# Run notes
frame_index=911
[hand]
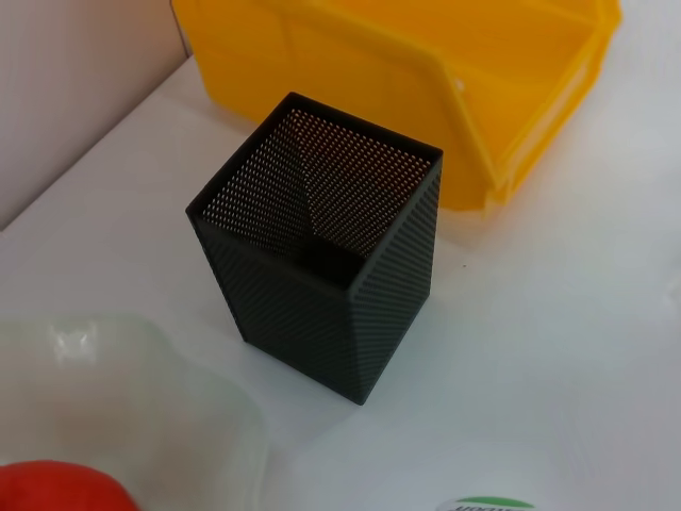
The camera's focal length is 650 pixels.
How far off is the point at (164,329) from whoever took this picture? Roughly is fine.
approximately 0.34 m
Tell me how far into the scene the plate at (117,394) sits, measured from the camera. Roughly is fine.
approximately 0.31 m
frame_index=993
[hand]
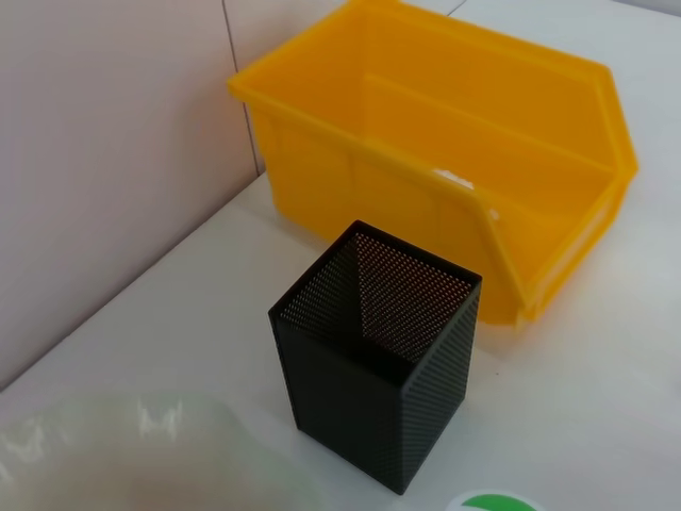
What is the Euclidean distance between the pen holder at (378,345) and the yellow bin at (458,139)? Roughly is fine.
approximately 0.17 m
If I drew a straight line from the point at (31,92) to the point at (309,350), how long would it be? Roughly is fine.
approximately 0.20 m
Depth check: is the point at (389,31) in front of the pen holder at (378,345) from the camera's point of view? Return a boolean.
false
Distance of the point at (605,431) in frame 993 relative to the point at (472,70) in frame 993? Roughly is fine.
approximately 0.24 m
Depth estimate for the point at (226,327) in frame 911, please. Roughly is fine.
approximately 0.34 m
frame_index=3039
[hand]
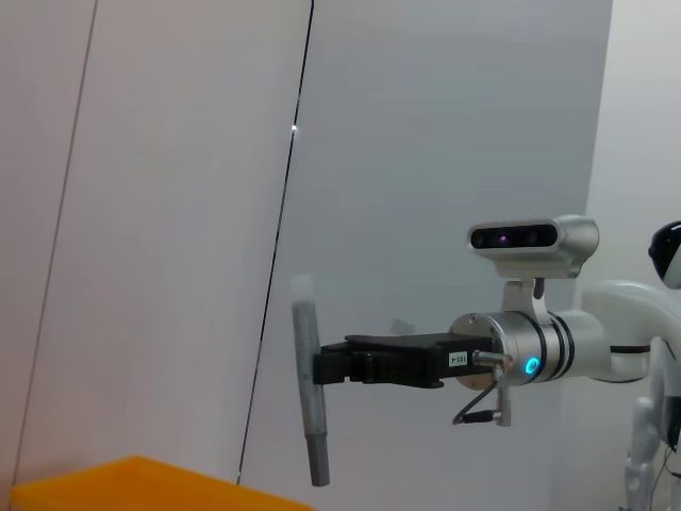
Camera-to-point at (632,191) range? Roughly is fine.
approximately 2.47 m
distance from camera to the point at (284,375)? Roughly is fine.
approximately 0.89 m
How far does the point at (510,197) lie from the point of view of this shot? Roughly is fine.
approximately 0.83 m
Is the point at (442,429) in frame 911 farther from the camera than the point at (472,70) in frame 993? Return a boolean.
false
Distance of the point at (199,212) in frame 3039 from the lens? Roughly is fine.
approximately 0.72 m
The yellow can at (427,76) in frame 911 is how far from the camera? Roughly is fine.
approximately 0.27 m
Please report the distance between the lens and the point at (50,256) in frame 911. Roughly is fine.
approximately 0.37 m
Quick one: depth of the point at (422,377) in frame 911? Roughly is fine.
approximately 0.31 m
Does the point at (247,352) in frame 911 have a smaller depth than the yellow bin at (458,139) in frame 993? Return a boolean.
true
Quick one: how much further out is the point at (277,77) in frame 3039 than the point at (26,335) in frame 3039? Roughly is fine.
approximately 0.34 m
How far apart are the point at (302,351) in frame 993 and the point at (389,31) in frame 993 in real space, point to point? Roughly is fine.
approximately 0.27 m
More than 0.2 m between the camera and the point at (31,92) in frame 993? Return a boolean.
true
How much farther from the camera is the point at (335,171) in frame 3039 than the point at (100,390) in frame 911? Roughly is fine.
0.58 m
